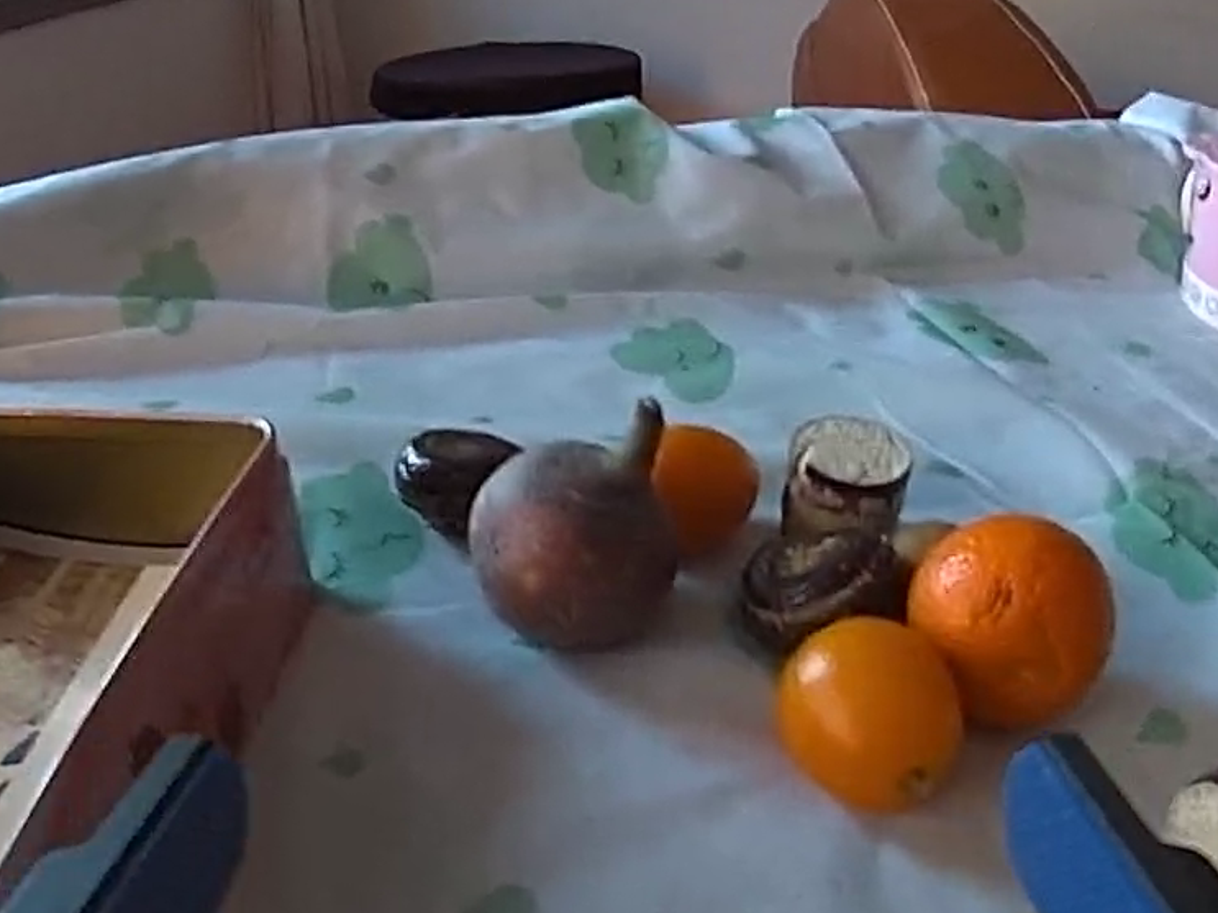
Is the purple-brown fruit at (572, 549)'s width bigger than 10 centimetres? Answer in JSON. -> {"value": false}
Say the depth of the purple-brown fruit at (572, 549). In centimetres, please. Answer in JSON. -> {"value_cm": 21.1}
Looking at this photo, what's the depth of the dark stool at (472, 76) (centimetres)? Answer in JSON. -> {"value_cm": 197.0}
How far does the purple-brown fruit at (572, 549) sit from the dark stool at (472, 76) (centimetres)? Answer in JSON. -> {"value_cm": 197.2}
